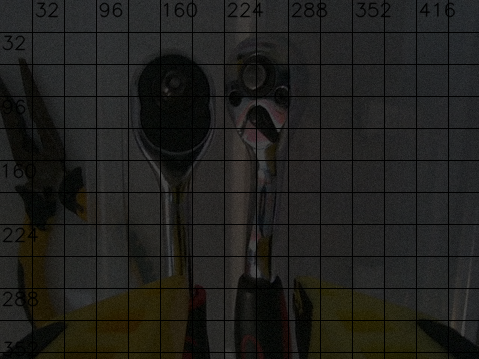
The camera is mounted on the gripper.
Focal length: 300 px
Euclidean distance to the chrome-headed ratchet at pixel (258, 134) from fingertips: 50 millimetres
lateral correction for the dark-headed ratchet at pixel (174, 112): left by 21 millimetres
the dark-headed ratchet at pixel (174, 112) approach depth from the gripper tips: 24 millimetres
